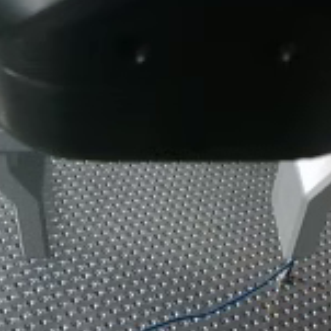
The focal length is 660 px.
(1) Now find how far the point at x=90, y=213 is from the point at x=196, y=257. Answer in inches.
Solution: 5.3
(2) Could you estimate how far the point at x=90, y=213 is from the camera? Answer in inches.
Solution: 30.6
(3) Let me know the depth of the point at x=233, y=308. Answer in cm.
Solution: 68.7
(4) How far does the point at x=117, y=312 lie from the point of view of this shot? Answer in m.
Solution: 0.648
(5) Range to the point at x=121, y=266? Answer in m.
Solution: 0.708
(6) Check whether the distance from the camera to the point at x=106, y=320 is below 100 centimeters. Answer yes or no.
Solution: Yes
